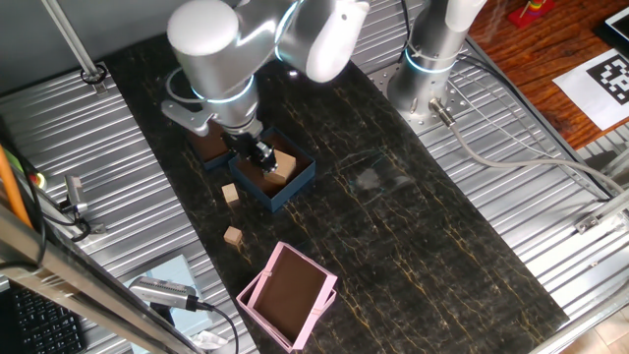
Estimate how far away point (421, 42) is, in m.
1.026
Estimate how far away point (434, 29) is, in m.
0.977
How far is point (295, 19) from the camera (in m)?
0.631
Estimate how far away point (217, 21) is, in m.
0.574
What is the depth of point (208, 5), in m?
0.576
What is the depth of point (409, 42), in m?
1.075
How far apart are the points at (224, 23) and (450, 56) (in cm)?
63.6
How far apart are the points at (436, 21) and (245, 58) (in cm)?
49.8
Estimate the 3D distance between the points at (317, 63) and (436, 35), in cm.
46.5
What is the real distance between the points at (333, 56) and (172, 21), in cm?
21.7
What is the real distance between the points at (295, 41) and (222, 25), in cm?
10.6
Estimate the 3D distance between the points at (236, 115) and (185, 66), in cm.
13.1
